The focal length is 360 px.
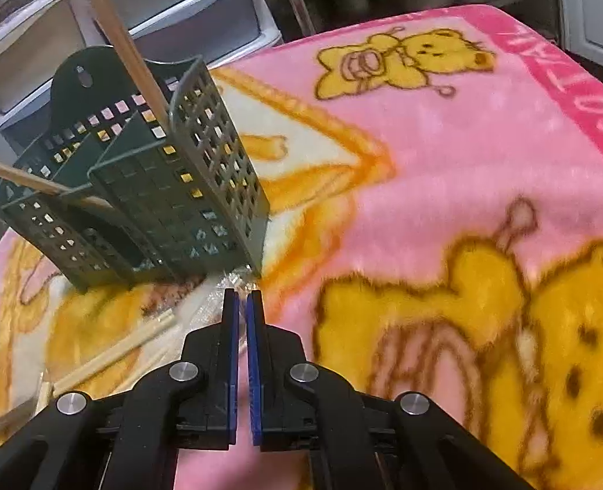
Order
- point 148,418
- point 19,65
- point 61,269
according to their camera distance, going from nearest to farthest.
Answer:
point 148,418 < point 61,269 < point 19,65

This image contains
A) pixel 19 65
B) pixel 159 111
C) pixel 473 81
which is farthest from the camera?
pixel 19 65

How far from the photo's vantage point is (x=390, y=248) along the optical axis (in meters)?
0.203

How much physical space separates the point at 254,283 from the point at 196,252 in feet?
0.136

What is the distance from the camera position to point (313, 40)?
48.0 cm

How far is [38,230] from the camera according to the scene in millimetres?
207

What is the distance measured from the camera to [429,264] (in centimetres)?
18.9

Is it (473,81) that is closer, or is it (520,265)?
(520,265)

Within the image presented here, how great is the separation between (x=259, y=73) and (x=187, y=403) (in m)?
0.465

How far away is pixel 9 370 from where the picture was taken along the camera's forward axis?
0.225m

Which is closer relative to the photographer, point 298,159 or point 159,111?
point 159,111

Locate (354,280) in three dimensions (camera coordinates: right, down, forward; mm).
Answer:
(30, 20, 198)

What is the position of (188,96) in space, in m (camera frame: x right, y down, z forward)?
(-0.056, -0.076, 0.164)

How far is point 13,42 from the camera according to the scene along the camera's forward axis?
0.460 metres

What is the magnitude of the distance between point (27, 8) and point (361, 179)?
0.746m

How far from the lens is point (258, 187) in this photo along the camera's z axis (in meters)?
0.246

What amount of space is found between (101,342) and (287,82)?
345 millimetres

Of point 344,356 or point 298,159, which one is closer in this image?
point 344,356

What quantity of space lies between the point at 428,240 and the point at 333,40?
0.391 metres

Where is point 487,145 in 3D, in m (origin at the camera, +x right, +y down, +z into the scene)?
(0.139, -0.068, 0.229)

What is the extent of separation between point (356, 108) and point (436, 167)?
115 millimetres

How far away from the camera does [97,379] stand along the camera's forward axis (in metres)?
0.200

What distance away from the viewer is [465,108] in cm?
26.3
